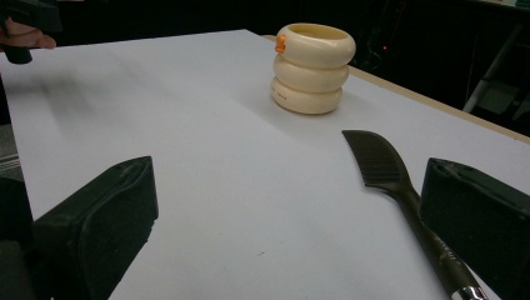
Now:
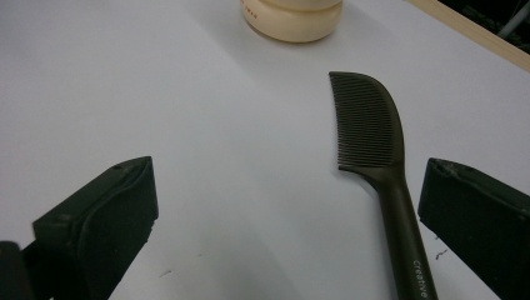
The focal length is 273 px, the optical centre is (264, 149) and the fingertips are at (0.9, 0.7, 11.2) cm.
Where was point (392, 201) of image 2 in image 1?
[410, 205]
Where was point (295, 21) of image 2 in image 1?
[312, 100]
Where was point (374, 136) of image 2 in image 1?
[383, 163]
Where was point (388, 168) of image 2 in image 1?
[399, 182]
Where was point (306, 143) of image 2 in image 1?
[337, 172]
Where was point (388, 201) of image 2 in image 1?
[407, 205]
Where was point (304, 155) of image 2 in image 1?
[337, 180]
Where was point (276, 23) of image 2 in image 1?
[300, 101]
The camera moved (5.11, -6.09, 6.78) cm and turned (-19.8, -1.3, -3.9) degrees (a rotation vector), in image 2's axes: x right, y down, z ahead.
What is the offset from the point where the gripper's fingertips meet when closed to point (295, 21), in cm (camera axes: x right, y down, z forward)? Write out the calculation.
Match in image 1: (312, 100)
Lens distortion: small
Without the rotation = (312, 100) rotated by (19.8, 1.3, 3.9) degrees = (333, -5)
Disparity in x = 333 - 295 = 38 px
Pixels from centre = 333 - 264 = 69 px
Depth = (focal length * move right - pixels from centre * move ahead) / disparity = (273 * 5.11 - 69 * 6.78) / 38 = (1395.03 - 467.82) / 38 = 927.21 / 38 = 24.4 cm
Right of the camera = (x - centre x) * depth / focal length = (295 - 264) * 24.4 / 273 = 2.8 cm
Down from the camera = (y - centre y) * depth / focal length = (21 - 149) * 24.4 / 273 = -11.4 cm
Offset = (right, down, depth) - fingertips = (2.8, -11.4, 24.4) - (0.9, 0.7, 11.2) = (1.9, -12.1, 13.2) cm
Between the fingers? no
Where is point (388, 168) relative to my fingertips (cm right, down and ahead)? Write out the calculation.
Match in image 1: (399, 182)
Lens distortion: small
Without the rotation = (399, 182) rotated by (19.8, 1.3, 3.9) degrees = (409, 96)
Disparity in y = 96 - 168 = -72 px
Pixels from centre = 96 - 149 = -53 px
Depth = (focal length * move down - pixels from centre * move ahead) / disparity = (273 * (-6.09) - (-53) * 6.78) / (-72) = (-1662.57 - (-359.34)) / (-72) = -1303.23 / (-72) = 18.1 cm
Right of the camera = (x - centre x) * depth / focal length = (388 - 264) * 18.1 / 273 = 8.2 cm
Down from the camera = (y - centre y) * depth / focal length = (168 - 149) * 18.1 / 273 = 1.3 cm
Offset = (right, down, depth) - fingertips = (8.2, 1.3, 18.1) - (0.9, 0.7, 11.2) = (7.3, 0.6, 6.9) cm
Between the fingers? no
